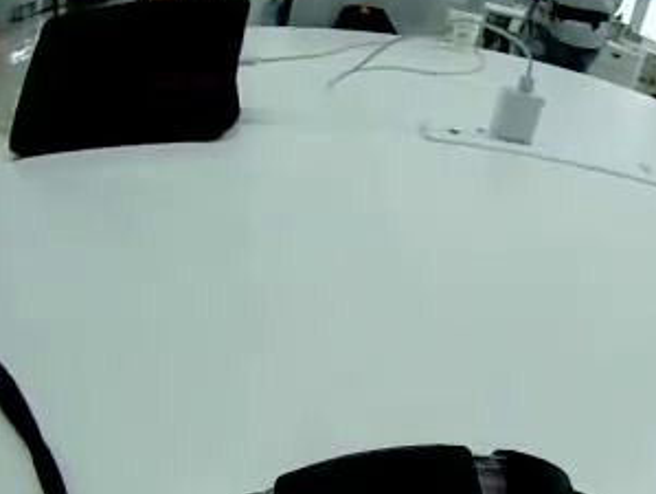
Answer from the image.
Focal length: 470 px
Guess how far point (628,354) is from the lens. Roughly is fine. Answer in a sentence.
Its depth is about 208 mm.
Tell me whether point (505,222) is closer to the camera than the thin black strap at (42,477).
no
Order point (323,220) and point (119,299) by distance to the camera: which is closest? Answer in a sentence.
Point (119,299) is in front.
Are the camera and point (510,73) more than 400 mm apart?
yes
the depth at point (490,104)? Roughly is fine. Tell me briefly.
Estimated at 551 mm.
